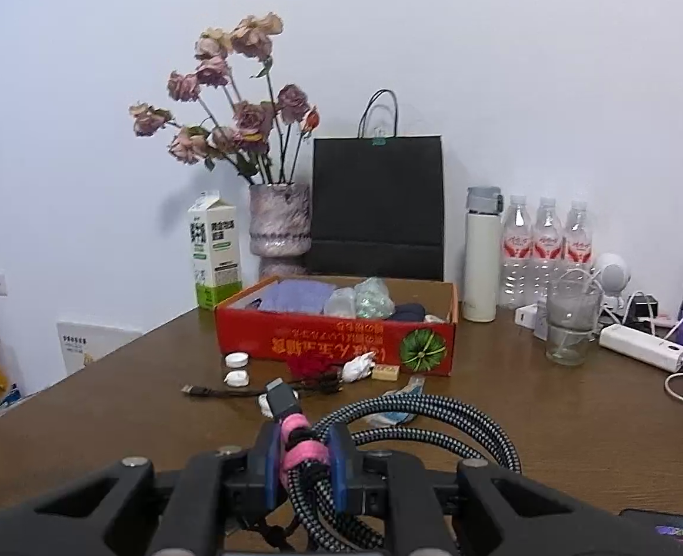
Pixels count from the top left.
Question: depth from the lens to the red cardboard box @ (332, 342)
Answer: 55.8 centimeters.

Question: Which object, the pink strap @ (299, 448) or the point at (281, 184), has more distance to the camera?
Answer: The point at (281, 184).

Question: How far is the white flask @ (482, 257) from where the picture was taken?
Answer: 72.6 centimeters.

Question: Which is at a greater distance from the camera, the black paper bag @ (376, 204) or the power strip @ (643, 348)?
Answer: The black paper bag.

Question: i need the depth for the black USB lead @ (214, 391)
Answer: 48.8 centimeters.

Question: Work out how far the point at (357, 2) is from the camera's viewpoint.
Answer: 81.6 centimeters.

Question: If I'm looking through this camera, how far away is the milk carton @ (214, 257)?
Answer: 81.1 centimeters.

